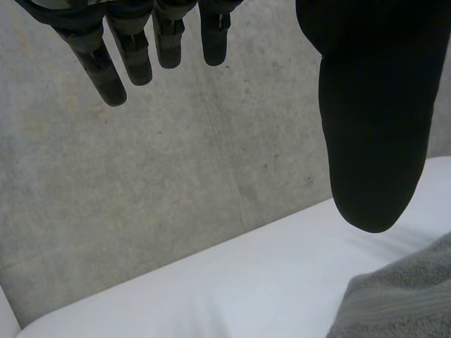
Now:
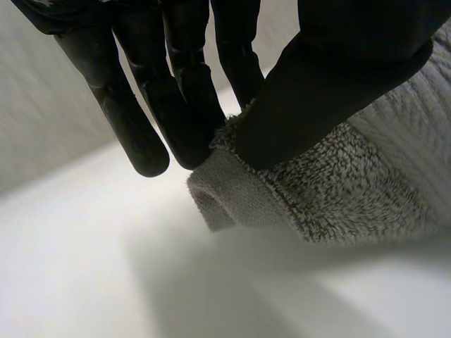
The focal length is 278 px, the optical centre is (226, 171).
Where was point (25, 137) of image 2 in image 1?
[185, 230]
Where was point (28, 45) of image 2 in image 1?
[201, 166]
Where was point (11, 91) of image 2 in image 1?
[184, 197]
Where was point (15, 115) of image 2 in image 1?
[183, 214]
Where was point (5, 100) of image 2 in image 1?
[179, 203]
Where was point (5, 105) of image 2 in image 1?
[178, 207]
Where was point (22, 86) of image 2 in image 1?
[192, 194]
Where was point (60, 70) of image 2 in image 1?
[217, 182]
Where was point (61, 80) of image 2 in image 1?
[217, 190]
